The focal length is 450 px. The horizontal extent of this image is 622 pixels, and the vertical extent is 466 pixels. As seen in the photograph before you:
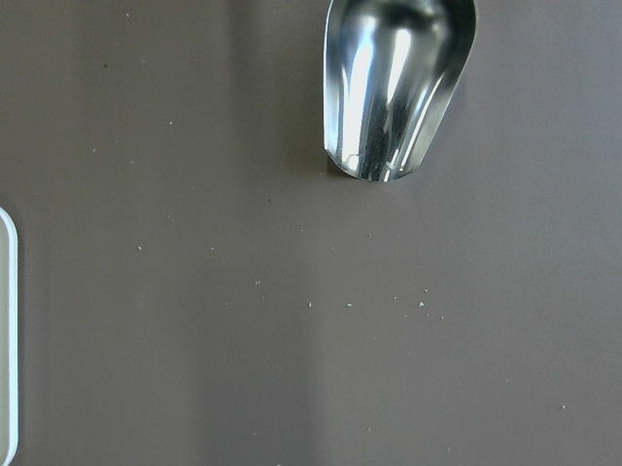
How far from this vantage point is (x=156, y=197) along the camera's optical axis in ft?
1.137

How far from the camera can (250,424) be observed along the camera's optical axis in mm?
338

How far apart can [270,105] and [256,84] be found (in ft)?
0.064

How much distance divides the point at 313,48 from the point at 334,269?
0.548 feet

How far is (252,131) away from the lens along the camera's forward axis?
341 millimetres

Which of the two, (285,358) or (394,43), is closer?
(394,43)

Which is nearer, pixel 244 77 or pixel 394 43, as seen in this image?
pixel 394 43

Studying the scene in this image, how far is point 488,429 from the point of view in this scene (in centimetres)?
32.3

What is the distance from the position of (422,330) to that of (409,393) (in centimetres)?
4.7

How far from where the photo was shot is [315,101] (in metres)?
0.337

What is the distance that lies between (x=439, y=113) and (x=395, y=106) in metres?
0.031

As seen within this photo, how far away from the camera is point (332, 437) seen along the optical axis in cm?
33.3

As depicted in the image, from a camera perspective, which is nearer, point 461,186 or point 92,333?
point 461,186

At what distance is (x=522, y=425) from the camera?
1.054ft

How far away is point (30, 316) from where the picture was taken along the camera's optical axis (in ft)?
1.162

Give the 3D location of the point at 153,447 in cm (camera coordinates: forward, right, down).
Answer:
(34.4, -12.2, 16.6)

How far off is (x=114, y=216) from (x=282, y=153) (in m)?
0.140

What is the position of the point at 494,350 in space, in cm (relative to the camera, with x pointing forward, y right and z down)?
(32.4, 13.1, 8.6)

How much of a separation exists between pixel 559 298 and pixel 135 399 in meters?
0.324

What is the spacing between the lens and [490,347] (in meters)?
0.324

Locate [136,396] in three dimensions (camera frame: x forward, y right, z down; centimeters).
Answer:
(34.6, -13.5, 12.7)
